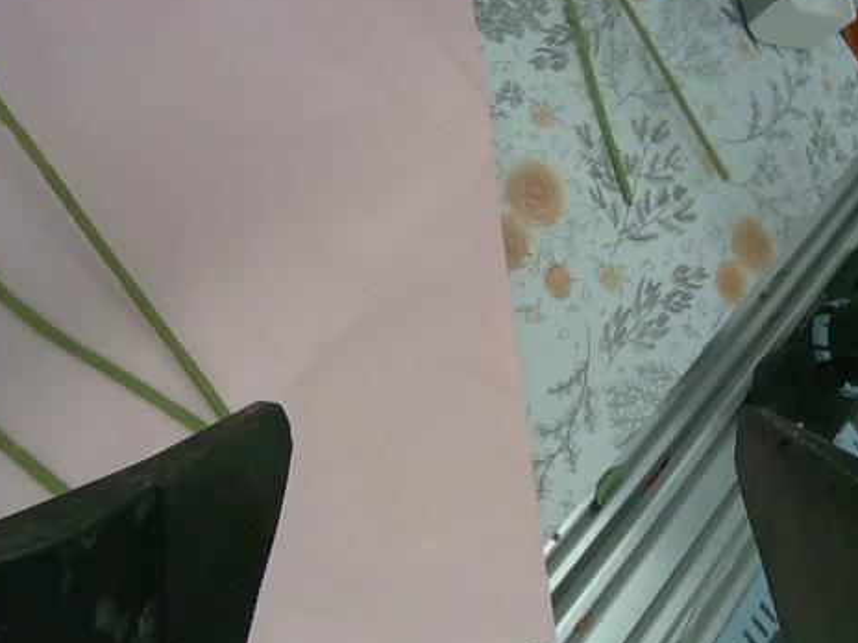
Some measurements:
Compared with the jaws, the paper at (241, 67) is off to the left.
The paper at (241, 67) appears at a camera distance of three hundred sixty millimetres.
